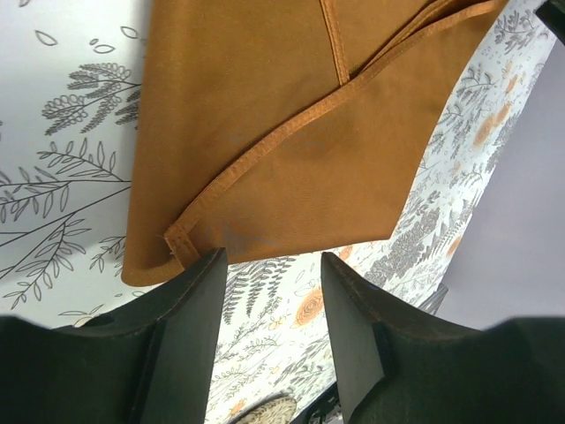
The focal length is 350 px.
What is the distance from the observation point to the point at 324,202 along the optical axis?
21.3 cm

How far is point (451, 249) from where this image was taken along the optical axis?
57.1 centimetres

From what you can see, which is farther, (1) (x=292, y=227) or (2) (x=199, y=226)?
(1) (x=292, y=227)

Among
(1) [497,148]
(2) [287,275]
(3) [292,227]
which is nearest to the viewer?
(3) [292,227]

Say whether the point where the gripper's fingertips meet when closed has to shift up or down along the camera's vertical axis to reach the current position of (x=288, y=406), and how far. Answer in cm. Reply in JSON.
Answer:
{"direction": "down", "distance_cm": 20.0}

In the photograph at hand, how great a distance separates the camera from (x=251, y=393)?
0.33 metres

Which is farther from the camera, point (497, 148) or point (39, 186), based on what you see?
point (497, 148)

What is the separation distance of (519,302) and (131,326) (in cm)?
69.3

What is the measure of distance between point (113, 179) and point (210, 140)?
4.2 cm

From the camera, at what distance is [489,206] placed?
0.56m

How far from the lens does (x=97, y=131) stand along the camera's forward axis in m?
0.12

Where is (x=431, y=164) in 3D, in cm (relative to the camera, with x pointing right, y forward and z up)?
(15.2, 33.7, 4.9)

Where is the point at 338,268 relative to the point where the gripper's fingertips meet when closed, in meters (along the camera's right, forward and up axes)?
(0.022, -0.033, 0.000)

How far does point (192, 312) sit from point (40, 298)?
89 millimetres

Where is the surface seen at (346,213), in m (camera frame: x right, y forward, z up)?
(0.048, 0.233, 0.001)

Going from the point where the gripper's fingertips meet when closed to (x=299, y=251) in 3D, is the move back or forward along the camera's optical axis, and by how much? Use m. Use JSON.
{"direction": "forward", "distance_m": 0.069}

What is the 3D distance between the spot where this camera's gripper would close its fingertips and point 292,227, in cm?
5.6

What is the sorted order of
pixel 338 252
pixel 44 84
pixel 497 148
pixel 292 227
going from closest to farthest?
pixel 44 84 → pixel 292 227 → pixel 338 252 → pixel 497 148

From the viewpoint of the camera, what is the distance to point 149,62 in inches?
4.68

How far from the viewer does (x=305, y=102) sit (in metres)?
0.17

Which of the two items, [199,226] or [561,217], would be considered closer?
[199,226]

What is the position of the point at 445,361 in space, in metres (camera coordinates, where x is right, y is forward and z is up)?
(0.023, 0.046, -0.020)

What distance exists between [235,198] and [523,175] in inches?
20.15

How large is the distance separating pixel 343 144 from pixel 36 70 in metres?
0.15

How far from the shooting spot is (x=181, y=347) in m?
0.08

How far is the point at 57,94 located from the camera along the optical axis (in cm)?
10.9

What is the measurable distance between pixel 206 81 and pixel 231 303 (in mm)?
147
